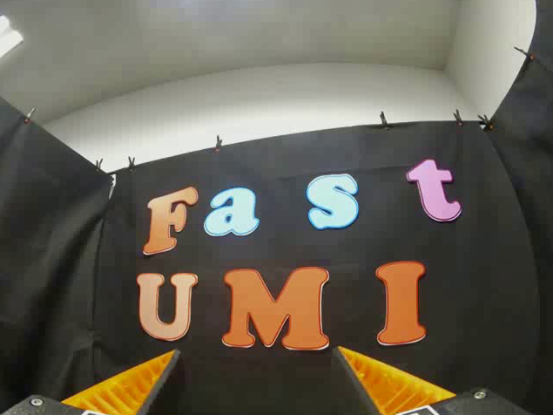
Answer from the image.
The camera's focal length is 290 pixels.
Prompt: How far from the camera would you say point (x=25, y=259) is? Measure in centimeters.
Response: 77.5 cm

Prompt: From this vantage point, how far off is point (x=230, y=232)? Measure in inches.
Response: 40.2 in

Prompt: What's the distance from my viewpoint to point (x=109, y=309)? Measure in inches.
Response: 39.1 in

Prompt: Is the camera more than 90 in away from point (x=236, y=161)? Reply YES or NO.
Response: NO

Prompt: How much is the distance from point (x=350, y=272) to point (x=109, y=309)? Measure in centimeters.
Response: 98.9 cm

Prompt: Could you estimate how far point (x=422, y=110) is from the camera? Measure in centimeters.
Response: 160.0 cm

